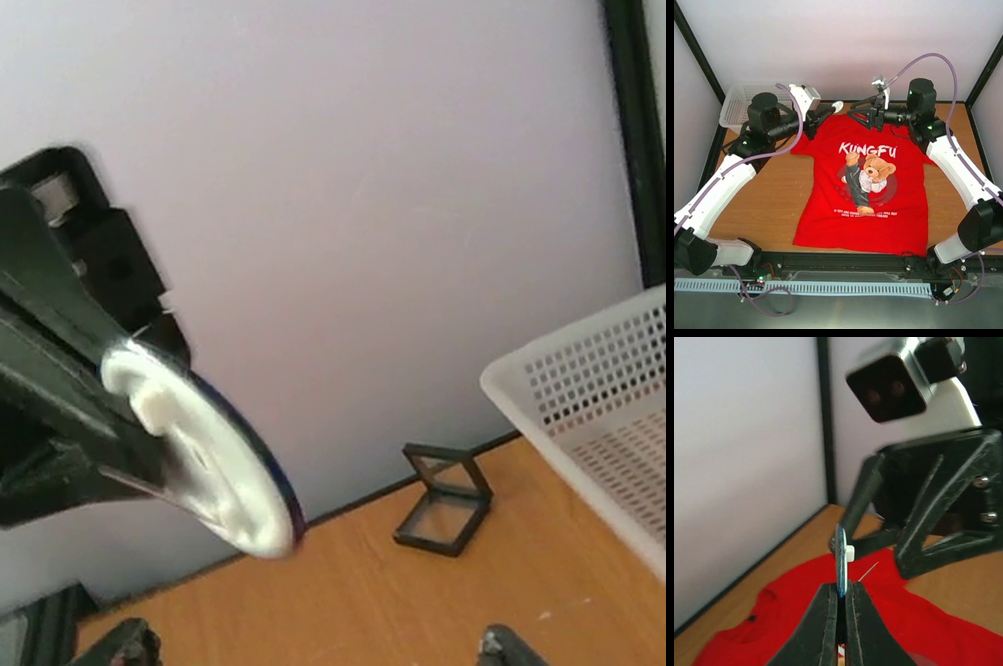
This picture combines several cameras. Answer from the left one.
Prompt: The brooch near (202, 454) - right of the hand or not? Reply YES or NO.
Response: NO.

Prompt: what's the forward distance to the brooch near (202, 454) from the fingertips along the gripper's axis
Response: 1.9 centimetres.

